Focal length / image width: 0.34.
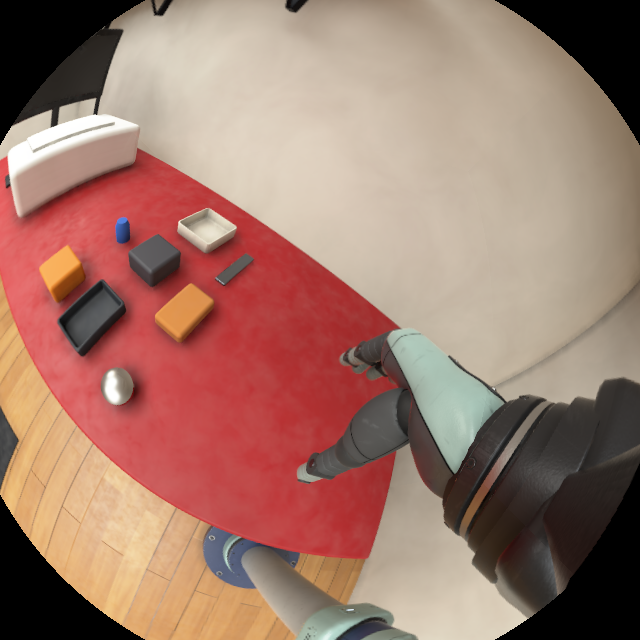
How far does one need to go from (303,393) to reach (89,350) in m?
0.43

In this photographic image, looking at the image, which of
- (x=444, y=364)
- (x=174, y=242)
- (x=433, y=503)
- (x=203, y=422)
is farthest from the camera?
(x=433, y=503)

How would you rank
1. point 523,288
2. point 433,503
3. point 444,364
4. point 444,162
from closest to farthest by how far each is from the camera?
point 444,364, point 444,162, point 523,288, point 433,503

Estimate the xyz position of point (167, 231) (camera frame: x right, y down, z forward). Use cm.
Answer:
(-39.1, -22.7, 43.7)

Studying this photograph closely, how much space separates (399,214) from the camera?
0.65 metres

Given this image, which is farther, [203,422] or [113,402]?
[203,422]

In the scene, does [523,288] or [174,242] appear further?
[523,288]

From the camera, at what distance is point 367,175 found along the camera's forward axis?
59.5 centimetres

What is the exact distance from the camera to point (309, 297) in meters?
0.59

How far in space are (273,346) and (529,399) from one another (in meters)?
0.44

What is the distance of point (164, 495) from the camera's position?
0.19m

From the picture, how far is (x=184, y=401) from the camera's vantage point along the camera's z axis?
0.971ft

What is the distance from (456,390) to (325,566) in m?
1.48

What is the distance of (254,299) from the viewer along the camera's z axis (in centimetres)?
48.5

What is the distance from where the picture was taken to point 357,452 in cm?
9.6

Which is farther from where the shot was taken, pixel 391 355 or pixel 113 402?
pixel 113 402

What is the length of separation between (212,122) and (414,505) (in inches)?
85.29

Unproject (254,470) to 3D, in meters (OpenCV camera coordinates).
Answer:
(-0.109, 0.250, 0.294)

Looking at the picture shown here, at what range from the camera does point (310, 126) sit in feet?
1.72

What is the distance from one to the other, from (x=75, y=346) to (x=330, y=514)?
54.0cm

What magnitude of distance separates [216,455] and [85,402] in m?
0.24

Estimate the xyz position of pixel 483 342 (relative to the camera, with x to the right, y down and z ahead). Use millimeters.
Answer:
(777, 107, 840)

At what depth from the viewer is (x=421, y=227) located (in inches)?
25.55
